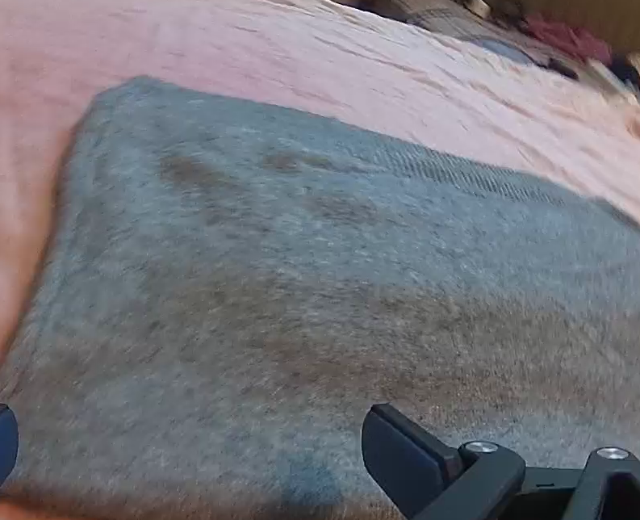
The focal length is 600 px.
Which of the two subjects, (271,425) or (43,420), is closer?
(43,420)

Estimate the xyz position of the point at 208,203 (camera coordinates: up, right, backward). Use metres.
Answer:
(0.026, -0.050, -0.270)

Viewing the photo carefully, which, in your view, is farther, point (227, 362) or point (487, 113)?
point (487, 113)

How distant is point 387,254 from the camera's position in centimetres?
29.2

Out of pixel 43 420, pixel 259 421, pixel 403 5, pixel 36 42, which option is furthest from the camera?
pixel 403 5

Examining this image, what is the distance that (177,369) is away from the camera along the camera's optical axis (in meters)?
0.189

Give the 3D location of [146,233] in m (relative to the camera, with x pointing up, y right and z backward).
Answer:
(0.011, -0.070, -0.236)

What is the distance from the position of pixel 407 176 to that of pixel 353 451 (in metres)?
0.217

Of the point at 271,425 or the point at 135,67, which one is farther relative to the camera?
the point at 135,67

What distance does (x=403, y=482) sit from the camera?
121 millimetres

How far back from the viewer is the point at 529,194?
42.2cm

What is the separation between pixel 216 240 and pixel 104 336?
77mm

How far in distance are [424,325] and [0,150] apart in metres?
0.209

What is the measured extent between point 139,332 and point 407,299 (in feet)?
0.401

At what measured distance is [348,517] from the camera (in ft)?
0.549

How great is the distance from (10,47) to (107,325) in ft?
0.855

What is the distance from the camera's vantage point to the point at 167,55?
0.417m

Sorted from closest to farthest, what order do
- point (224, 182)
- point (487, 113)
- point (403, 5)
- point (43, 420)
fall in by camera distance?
point (43, 420) → point (224, 182) → point (487, 113) → point (403, 5)

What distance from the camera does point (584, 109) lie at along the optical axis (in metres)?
0.772

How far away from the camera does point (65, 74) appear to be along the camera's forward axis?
337 mm

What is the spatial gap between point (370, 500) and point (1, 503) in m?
0.107

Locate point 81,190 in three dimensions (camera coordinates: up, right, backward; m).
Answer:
(0.030, -0.100, -0.240)

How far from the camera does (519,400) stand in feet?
0.786
